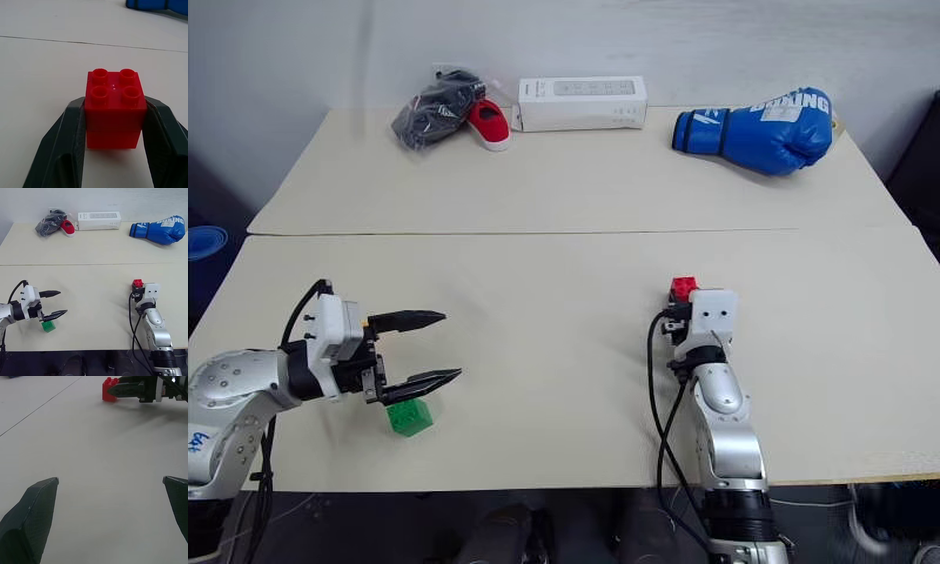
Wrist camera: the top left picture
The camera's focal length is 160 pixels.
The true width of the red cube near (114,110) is 3 cm.
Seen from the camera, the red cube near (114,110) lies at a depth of 8 cm.
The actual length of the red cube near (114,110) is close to 5 cm.
